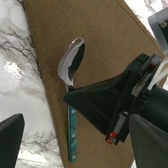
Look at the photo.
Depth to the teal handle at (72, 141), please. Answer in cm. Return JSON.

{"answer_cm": 34}

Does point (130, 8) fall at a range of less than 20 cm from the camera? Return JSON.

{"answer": false}

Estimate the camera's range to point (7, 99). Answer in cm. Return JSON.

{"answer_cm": 28}

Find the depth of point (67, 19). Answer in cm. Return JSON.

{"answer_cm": 32}

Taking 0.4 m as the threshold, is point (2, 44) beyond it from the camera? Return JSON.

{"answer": false}

